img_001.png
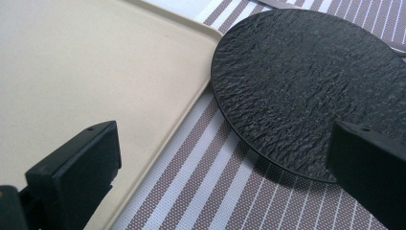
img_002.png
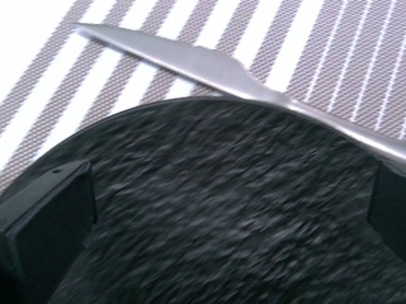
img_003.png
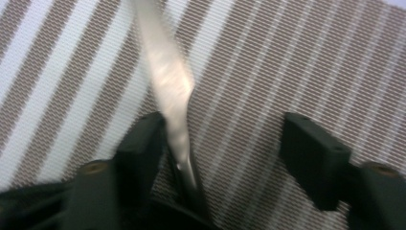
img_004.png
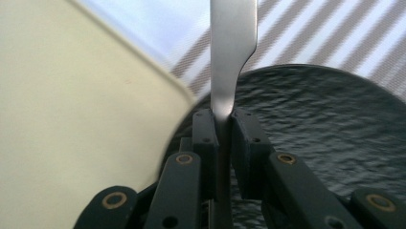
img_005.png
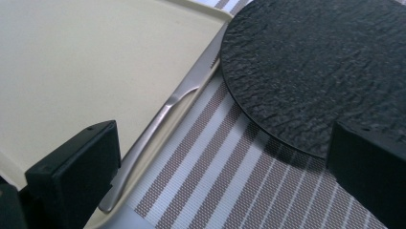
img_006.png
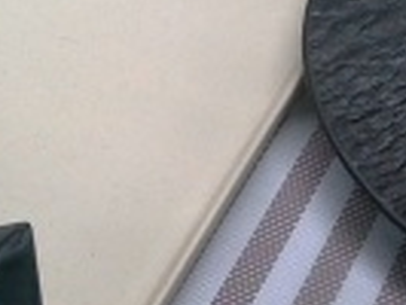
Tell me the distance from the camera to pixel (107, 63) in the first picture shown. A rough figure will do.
about 24 centimeters

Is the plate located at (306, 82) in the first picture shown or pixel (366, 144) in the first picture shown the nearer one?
pixel (366, 144) in the first picture shown

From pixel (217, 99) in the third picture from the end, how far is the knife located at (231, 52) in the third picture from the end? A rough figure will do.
about 2 centimeters

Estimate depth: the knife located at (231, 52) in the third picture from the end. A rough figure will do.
about 9 centimeters

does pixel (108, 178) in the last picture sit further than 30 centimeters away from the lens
no

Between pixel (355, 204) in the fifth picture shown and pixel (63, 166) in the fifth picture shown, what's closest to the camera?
pixel (63, 166) in the fifth picture shown

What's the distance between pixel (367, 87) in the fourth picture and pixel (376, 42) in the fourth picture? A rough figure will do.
about 6 centimeters

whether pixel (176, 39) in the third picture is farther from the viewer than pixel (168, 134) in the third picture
yes

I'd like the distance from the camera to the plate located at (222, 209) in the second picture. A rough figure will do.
about 12 centimeters

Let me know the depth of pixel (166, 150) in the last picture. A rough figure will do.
about 24 centimeters

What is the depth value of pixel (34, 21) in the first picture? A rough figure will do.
about 27 centimeters

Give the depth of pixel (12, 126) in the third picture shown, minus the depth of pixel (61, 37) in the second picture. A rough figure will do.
-4 centimeters

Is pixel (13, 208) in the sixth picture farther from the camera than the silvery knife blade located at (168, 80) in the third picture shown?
yes

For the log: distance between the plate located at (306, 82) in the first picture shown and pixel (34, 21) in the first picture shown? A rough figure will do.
about 34 centimeters

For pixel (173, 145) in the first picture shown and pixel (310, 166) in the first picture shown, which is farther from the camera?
pixel (173, 145) in the first picture shown

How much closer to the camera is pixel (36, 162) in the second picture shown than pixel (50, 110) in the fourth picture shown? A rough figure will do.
10 centimeters

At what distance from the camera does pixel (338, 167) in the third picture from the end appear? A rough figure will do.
about 15 centimeters

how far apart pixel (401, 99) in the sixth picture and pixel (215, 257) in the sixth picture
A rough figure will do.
about 8 centimeters

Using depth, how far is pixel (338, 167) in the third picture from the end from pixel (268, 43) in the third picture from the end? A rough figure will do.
about 12 centimeters

